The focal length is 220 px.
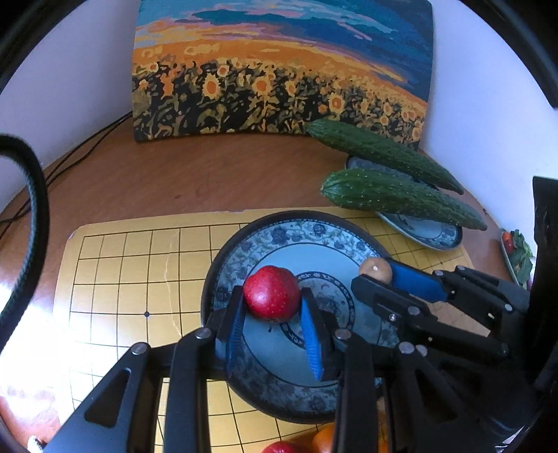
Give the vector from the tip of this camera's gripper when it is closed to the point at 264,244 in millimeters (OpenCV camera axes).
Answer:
(-4, -29, 22)

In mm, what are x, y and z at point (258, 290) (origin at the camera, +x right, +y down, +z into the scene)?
(-6, 27, 104)

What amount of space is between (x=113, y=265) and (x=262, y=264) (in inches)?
4.51

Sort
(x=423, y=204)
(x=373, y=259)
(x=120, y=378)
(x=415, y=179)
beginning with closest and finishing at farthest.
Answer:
(x=120, y=378), (x=373, y=259), (x=423, y=204), (x=415, y=179)

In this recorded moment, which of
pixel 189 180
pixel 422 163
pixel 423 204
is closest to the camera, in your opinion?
pixel 423 204

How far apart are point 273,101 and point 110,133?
0.819ft

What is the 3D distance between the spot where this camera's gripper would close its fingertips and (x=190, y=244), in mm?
68

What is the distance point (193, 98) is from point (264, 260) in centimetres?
21.4

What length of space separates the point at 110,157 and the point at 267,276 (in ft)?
0.832

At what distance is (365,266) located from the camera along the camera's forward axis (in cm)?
13.3

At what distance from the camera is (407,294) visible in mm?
99

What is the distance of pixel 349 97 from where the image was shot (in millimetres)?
249

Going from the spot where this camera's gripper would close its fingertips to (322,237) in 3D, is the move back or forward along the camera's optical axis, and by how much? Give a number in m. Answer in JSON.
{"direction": "forward", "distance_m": 0.035}

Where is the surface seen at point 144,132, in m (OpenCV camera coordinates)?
(-0.159, -0.132, 0.214)

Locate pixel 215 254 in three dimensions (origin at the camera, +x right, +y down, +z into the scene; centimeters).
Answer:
(-3.9, 1.3, 15.0)

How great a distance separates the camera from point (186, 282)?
134mm

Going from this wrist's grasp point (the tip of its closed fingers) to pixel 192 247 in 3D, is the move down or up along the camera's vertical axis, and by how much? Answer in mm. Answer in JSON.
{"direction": "up", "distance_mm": 27}

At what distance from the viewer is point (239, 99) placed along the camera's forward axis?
0.737 feet

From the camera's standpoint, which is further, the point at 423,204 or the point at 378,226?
the point at 378,226

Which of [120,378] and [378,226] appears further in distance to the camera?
[378,226]

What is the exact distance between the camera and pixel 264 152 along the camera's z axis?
0.781 ft

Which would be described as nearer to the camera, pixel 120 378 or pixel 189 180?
pixel 120 378

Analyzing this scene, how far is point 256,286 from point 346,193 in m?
0.094

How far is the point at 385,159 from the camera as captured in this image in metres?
0.218

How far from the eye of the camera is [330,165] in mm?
245

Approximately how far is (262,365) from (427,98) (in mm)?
489

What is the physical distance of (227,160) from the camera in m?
0.220
